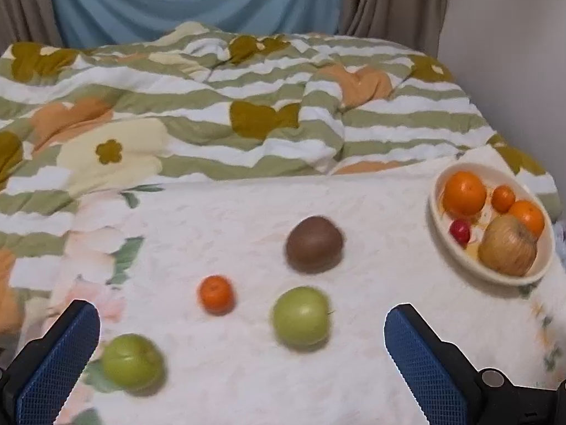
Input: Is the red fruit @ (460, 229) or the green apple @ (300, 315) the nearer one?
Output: The green apple, I think.
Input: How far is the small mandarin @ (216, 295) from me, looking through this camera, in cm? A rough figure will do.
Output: That's 31 centimeters.
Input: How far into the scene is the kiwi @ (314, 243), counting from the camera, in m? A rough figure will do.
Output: Maybe 0.33 meters.
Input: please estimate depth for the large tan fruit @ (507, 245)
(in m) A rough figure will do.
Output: About 0.28 meters from the camera.
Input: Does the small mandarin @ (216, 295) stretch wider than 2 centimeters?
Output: Yes.
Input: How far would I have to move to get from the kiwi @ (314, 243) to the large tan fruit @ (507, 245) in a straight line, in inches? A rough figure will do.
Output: About 8 inches apart.
